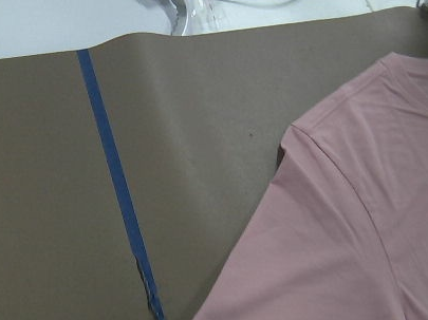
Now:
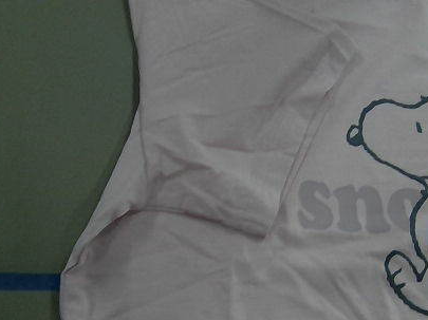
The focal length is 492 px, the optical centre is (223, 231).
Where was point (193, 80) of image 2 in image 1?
[408, 266]
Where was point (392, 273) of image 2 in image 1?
out of view
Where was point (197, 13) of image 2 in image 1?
[381, 206]
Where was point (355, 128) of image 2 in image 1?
out of view
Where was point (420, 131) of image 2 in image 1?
out of view
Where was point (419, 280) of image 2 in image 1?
out of view
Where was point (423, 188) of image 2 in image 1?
out of view
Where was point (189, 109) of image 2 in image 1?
[417, 293]
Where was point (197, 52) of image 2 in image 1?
[398, 240]
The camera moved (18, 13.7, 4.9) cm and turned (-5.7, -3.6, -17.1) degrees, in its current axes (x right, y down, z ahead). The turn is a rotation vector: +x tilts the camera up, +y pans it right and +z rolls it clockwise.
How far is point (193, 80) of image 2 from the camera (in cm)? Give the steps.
Match in image 1: (408, 266)
Lens distortion: small
Corrected for the turn = (408, 266) rotated by (5.7, 3.6, 17.1) degrees = (430, 276)
Shift in x = 430 - 193 = 237 px
Pixels from centre = 430 - 223 = 207 px
Depth = (focal length * move right - pixels from centre * move ahead) / shift = (492 * 18 - 207 * 4.9) / 237 = (8856 - 1014.3) / 237 = 7841.7 / 237 = 33.1 cm
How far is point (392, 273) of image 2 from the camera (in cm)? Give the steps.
Match in image 1: out of view, so can't triangulate
Estimated depth: about 32.5 cm
